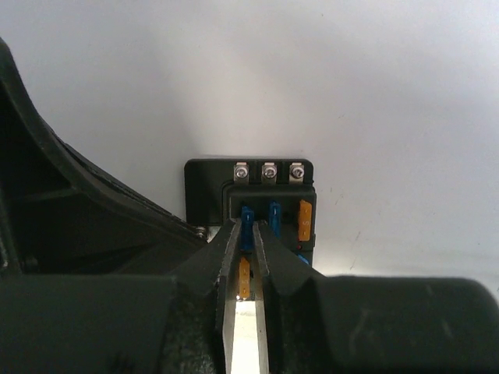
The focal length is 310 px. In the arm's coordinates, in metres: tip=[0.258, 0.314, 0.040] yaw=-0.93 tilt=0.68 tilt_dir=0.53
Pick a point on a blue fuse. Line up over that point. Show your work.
Blue fuse: pixel (246, 214)
Where the gripper would land: (240, 226)
Error right in the image ≈ 0.004 m
Error up in the image ≈ 0.005 m
Image right, in the arm's axes = (cos(yaw), sin(yaw)) = (cos(-0.93), sin(-0.93)) = (0.598, -0.802)
Image up, in the arm's axes = (-sin(yaw), cos(yaw)) = (0.802, 0.598)
Move = error right * image right + error up * image up = 0.004 * (0.598, -0.802) + 0.005 * (0.802, 0.598) = (0.006, 0.000) m
New position = tip + move = (0.258, 0.314) + (0.006, 0.000) = (0.264, 0.314) m
Length of the move = sqrt(0.006^2 + 0.000^2) = 0.006 m
Lined up already (within 0.02 m)? 0.006 < 0.02, so yes
